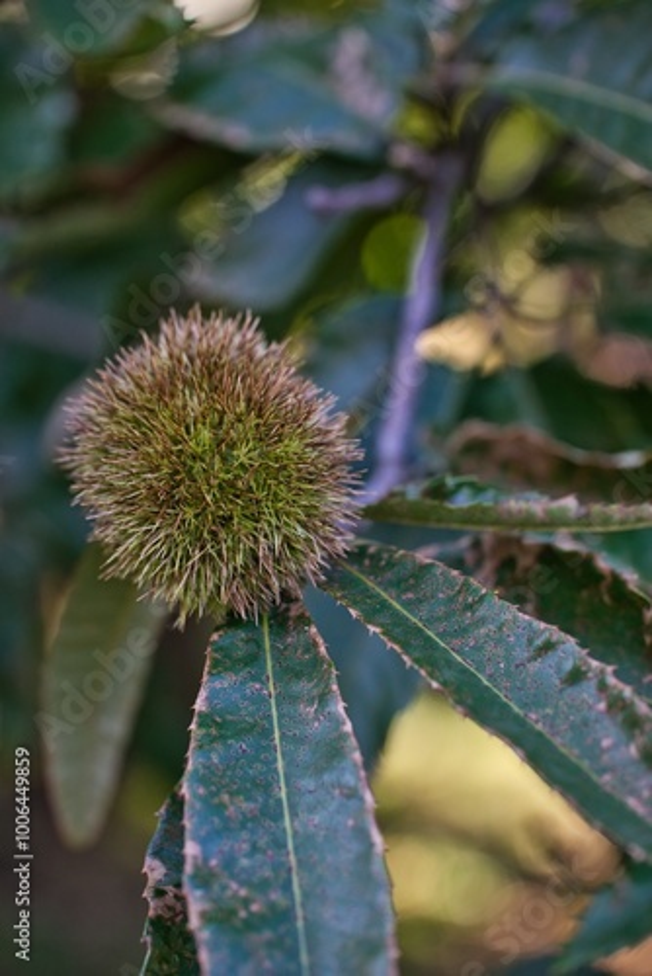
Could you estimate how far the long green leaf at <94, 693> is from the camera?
44.1 cm
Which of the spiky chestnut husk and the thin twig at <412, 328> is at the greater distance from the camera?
the thin twig
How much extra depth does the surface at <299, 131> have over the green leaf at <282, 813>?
15.5 cm
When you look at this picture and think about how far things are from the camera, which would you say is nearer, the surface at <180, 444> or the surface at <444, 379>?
the surface at <180, 444>
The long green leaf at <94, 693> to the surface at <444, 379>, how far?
13.1 cm
